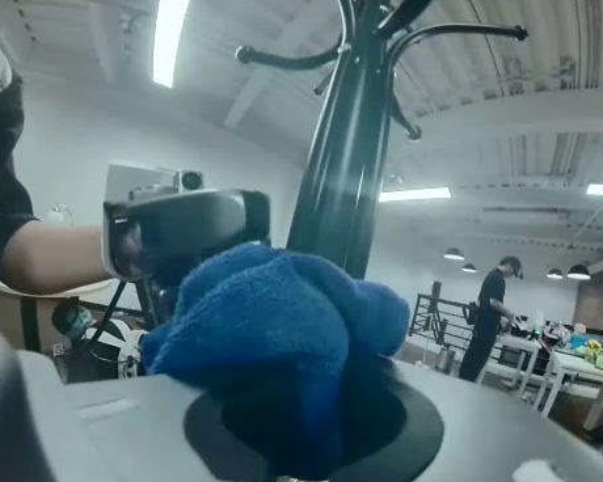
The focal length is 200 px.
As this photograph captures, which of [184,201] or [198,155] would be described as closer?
[184,201]

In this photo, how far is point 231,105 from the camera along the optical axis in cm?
241.8

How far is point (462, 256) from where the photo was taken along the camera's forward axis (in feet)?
12.738

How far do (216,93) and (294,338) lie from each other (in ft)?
10.093

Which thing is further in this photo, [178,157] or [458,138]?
[178,157]

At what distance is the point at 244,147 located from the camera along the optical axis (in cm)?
263.2

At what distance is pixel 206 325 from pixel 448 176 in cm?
373.6

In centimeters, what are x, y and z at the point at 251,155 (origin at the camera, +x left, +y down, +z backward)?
(72.6, -121.9, -269.9)

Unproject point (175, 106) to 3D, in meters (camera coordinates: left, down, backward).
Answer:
(1.611, -1.688, -2.047)

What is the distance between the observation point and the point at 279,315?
2.90 inches

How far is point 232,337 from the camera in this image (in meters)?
0.071

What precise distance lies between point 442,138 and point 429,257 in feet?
13.060

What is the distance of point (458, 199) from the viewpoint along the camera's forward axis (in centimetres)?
313.5

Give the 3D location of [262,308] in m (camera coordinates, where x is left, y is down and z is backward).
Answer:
(0.015, 0.026, -0.074)

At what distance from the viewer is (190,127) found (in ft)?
7.256

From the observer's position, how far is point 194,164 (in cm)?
232.8

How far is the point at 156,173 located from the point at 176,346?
16.4 centimetres

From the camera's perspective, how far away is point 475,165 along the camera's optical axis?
2.159 metres

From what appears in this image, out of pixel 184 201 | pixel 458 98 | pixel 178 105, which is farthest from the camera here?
pixel 178 105

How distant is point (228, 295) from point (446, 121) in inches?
96.55

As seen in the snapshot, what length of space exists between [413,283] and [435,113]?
14.207ft

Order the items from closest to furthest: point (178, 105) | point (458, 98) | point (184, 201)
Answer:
1. point (184, 201)
2. point (458, 98)
3. point (178, 105)
